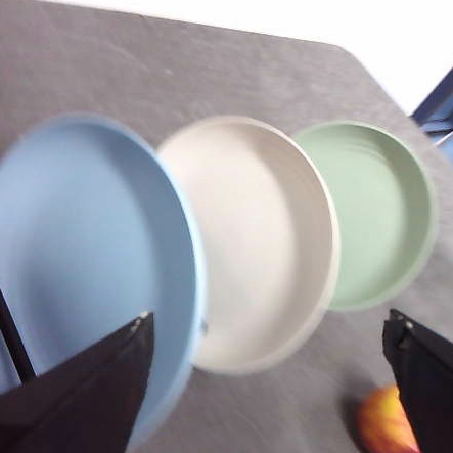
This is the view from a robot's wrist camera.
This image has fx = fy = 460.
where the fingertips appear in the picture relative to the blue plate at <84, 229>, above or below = below
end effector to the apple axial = 21 centimeters
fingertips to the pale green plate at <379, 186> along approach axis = 36 centimeters
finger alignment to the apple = 10 centimeters right, 25 centimeters down
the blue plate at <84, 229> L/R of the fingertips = left
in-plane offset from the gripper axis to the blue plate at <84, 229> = 12 centimeters left, 3 centimeters down
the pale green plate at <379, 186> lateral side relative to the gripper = right
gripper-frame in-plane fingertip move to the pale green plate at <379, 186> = 12 centimeters right, 5 centimeters down
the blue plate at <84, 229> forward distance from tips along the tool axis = 17 centimeters
